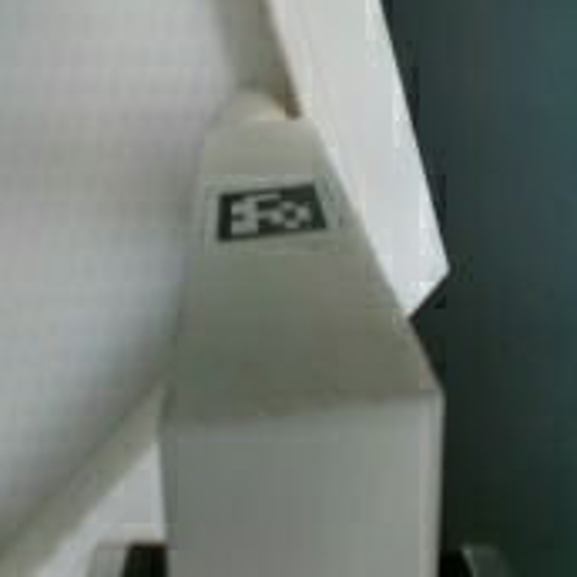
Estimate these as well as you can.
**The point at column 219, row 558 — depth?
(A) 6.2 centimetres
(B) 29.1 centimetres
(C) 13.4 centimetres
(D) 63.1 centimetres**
(A)

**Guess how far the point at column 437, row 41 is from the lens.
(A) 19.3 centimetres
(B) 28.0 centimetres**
(A)

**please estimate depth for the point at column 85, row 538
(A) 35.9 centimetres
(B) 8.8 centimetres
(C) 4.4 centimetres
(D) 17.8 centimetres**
(D)

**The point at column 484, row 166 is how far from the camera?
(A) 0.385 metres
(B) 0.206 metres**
(B)

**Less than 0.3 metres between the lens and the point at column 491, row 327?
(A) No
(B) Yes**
(B)

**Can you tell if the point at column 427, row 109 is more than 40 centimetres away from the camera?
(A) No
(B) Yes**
(A)

